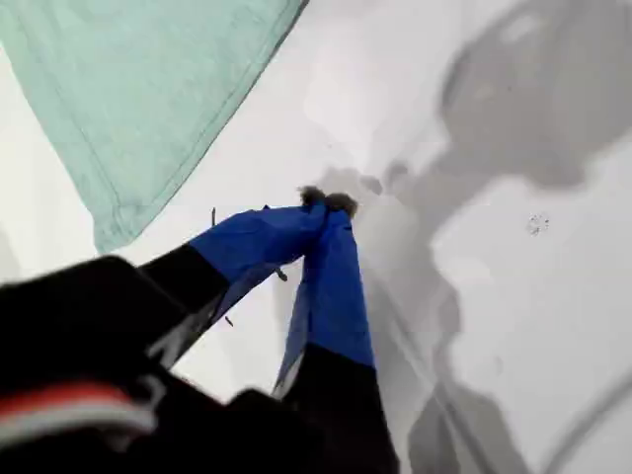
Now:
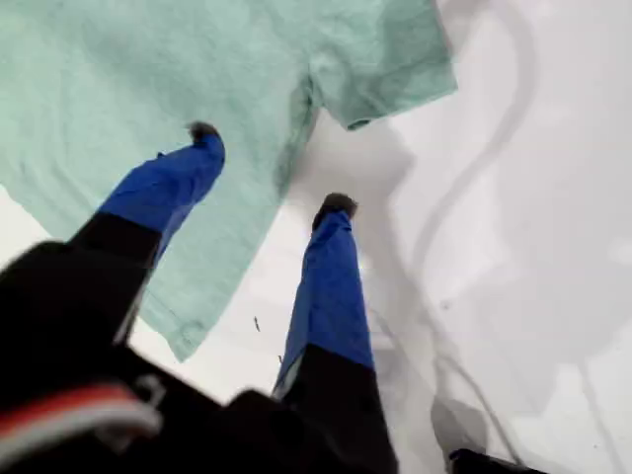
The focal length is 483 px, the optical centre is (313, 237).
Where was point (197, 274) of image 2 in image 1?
[151, 131]
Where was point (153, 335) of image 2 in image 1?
[82, 211]
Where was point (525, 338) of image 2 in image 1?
out of view
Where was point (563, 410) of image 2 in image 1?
out of view
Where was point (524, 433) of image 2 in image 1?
out of view
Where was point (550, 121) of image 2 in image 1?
out of view
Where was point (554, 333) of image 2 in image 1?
out of view
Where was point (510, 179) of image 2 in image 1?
out of view
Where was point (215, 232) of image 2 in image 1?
[187, 70]
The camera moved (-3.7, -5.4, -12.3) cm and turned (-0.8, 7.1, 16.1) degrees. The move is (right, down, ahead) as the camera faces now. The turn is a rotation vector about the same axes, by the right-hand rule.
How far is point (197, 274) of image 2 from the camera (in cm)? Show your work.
Match in image 1: (151, 131)
Lens distortion: small
Corrected for the turn = (151, 131) rotated by (0.8, -7.1, -16.1) degrees = (55, 179)
Disparity in x = 55 − 197 = -142 px
Pixels from centre = 55 − 313 = -258 px
Depth = (focal length × move right − pixels from centre × move ahead) / disparity = (483 × (-3.7) − (-258) × (-12.3)) / (-142) = (-1787.1 − 3173.4) / (-142) = -4960.5 / (-142) = 34.9 cm
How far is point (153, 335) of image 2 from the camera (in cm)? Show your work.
Match in image 1: (82, 211)
Lens distortion: small
Corrected for the turn = (82, 211) rotated by (0.8, -7.1, -16.1) degrees = (5, 281)
Disparity in x = 5 − 153 = -148 px
Pixels from centre = 5 − 313 = -308 px
Depth = (focal length × move right − pixels from centre × move ahead) / disparity = (483 × (-3.7) − (-308) × (-12.3)) / (-148) = (-1787.1 − 3788.4) / (-148) = -5575.5 / (-148) = 37.7 cm
